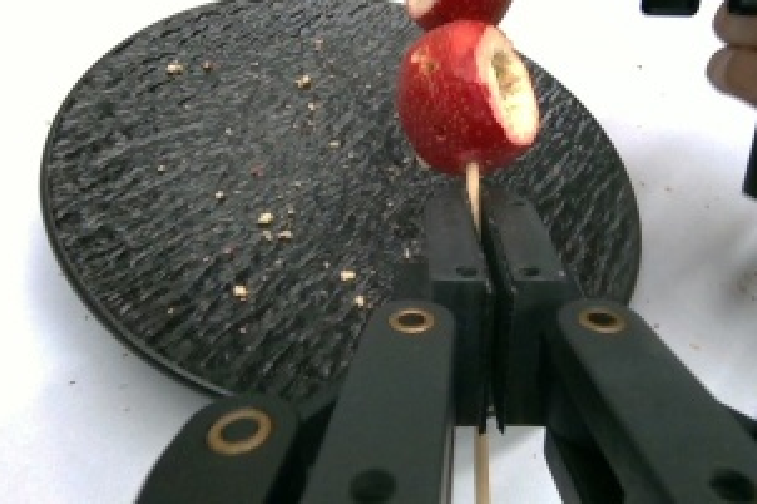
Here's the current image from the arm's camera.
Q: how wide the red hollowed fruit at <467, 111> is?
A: Approximately 2.4 cm
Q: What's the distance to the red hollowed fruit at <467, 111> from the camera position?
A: Approximately 9.0 cm
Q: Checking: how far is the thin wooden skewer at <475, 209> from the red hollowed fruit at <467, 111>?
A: Approximately 1.9 cm
